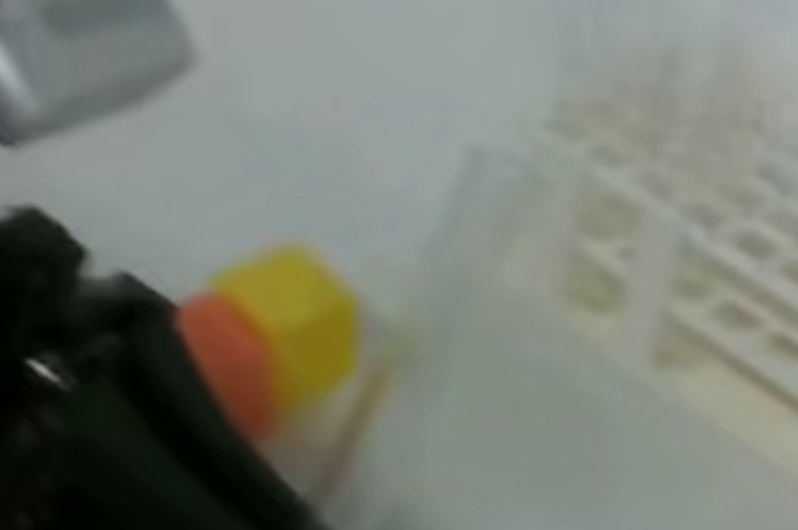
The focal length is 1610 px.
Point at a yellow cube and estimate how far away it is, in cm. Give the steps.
Position in the image: (287, 292)
Edges: (265, 259), (335, 387)
Apparent size = √((335 − 265)² + (387 − 259)²) = 146 px
Actual size ≈ 4.8 cm
Distance from the camera = focal length × actual size / apparent size = 1610 × 4.8 / 146 = 52.9 cm
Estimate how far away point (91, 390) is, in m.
0.319
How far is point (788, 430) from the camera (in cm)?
51.1
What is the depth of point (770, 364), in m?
0.499
